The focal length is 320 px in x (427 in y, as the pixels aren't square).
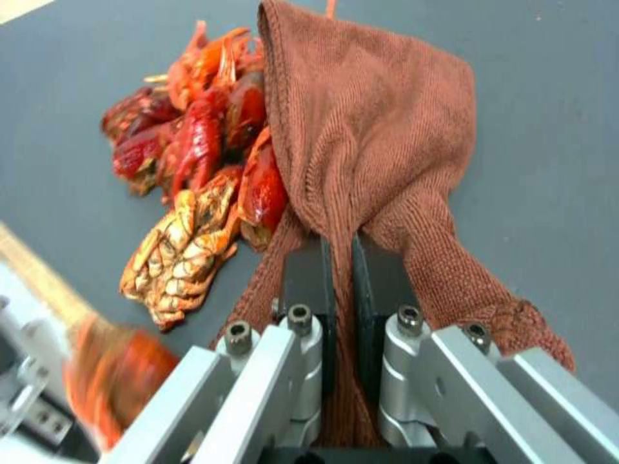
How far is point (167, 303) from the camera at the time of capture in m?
0.139

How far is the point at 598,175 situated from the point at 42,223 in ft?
1.003

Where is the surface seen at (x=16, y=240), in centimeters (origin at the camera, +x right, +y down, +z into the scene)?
(-16.0, 0.2, 16.9)

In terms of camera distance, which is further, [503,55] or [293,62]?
[503,55]

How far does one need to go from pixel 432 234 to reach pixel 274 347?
0.089 meters

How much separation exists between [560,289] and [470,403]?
0.333ft

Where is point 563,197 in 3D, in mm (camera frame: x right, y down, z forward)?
(131, -15, 162)

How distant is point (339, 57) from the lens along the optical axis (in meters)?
0.173

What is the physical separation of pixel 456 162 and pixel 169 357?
153 millimetres

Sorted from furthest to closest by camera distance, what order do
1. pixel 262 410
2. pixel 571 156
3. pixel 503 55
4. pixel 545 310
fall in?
1. pixel 503 55
2. pixel 571 156
3. pixel 545 310
4. pixel 262 410

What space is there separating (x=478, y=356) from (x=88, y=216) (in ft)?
0.637

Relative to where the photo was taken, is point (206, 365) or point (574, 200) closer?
point (206, 365)

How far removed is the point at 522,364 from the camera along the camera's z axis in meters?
0.073

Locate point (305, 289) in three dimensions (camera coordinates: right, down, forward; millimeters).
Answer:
(-2, 13, 97)

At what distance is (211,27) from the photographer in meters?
0.309

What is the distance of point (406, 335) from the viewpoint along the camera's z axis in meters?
0.084

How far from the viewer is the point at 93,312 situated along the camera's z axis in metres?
0.140

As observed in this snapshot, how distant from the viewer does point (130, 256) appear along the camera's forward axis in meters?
0.156

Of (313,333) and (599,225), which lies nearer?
(313,333)

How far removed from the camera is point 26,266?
6.26 inches

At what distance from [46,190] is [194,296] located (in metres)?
0.123

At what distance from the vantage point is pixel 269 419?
0.214 feet

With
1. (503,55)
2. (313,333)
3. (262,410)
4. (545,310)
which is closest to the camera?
(262,410)
